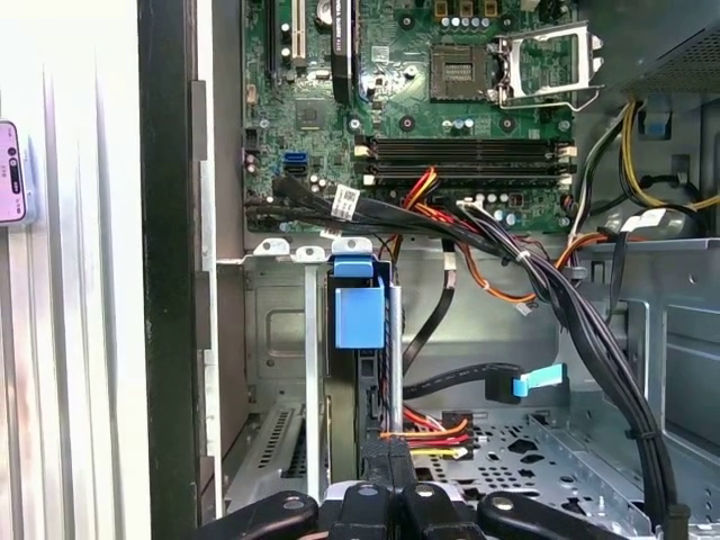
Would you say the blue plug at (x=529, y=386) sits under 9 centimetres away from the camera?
no
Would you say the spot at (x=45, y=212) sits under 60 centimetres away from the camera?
yes
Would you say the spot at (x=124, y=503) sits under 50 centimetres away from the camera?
yes
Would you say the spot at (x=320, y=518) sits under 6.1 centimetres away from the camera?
no
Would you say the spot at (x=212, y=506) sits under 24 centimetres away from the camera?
yes
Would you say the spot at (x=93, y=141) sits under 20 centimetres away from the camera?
no
